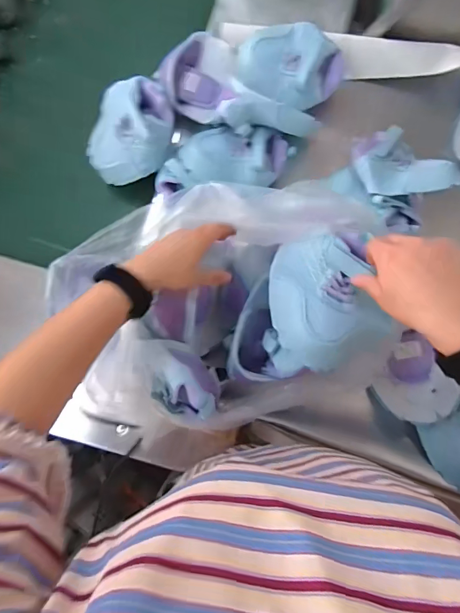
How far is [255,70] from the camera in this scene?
667mm

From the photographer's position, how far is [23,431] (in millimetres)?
319

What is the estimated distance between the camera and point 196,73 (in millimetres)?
688

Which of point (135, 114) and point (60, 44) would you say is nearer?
point (135, 114)

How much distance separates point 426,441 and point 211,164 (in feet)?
1.68

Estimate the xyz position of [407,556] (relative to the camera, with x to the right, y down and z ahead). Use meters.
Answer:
(0.100, 0.141, 0.229)

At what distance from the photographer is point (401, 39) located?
676 millimetres

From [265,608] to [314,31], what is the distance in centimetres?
75.2

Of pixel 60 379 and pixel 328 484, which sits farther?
pixel 60 379

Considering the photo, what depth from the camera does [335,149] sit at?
0.70m

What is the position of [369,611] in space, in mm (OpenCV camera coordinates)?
(71, 155, 207)

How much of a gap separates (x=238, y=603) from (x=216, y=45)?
0.76 metres

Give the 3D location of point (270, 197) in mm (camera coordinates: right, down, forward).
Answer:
(55, -148, 552)

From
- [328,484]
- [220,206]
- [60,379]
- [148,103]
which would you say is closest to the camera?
[328,484]

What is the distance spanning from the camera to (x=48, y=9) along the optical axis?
31.58 inches

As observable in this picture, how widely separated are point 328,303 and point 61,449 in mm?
294

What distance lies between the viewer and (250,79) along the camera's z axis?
2.204 ft

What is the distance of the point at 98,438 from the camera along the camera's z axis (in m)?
0.61

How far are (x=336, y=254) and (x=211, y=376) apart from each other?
214mm

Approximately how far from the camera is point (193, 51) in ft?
2.25

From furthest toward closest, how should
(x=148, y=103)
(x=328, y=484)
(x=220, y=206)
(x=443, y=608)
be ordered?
(x=148, y=103)
(x=220, y=206)
(x=328, y=484)
(x=443, y=608)

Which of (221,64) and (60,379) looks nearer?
(60,379)

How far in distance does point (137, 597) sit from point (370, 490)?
162mm
